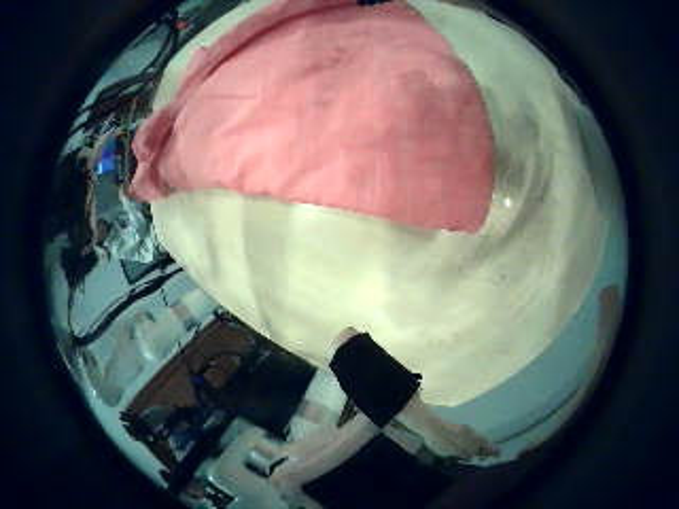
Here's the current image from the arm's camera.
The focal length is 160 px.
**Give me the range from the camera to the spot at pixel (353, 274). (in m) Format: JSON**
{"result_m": 0.174}

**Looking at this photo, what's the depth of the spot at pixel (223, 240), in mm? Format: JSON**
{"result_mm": 242}

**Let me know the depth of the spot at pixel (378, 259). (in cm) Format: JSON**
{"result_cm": 15.6}

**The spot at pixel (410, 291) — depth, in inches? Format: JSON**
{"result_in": 6.2}

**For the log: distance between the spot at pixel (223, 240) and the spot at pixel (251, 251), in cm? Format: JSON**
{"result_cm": 7.2}

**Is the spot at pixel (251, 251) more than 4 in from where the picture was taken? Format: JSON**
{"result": true}

